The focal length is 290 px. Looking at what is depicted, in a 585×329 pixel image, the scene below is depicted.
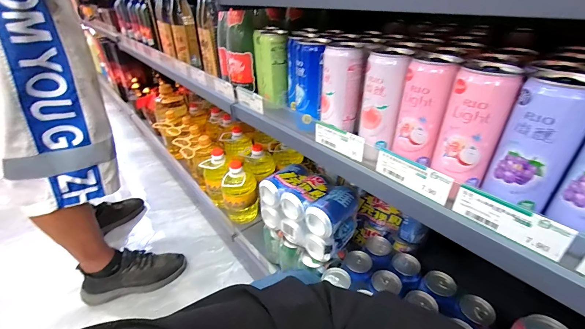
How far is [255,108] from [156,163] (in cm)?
98.6

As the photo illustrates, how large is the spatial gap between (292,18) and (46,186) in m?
0.640

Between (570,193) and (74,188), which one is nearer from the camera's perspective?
(570,193)

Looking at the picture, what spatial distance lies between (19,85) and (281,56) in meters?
0.474

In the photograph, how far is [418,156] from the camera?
352 mm

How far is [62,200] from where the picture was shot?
0.620m

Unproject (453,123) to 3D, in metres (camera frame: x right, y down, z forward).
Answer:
(0.169, -0.043, 0.300)

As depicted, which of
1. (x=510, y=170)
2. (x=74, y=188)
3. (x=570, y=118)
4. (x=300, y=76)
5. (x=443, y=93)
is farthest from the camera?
(x=74, y=188)

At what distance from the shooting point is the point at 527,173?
26.5 centimetres

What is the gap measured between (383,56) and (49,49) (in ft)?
1.956

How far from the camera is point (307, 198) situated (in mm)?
554

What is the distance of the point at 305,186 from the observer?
58.3 centimetres

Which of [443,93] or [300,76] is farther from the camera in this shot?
[300,76]

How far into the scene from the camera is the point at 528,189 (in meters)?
0.271

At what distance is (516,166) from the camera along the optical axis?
0.888 ft

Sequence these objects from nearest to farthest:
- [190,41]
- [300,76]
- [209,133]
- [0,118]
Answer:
[300,76]
[0,118]
[190,41]
[209,133]

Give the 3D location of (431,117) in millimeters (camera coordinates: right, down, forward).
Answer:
(158, -53, 325)

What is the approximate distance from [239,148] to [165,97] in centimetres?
43.1

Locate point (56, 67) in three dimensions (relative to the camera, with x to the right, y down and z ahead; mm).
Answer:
(-458, -187, 553)

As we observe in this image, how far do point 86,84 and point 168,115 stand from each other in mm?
518

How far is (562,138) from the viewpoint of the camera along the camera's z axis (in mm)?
244

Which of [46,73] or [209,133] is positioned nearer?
[46,73]

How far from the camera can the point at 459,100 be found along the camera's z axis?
28.6 cm
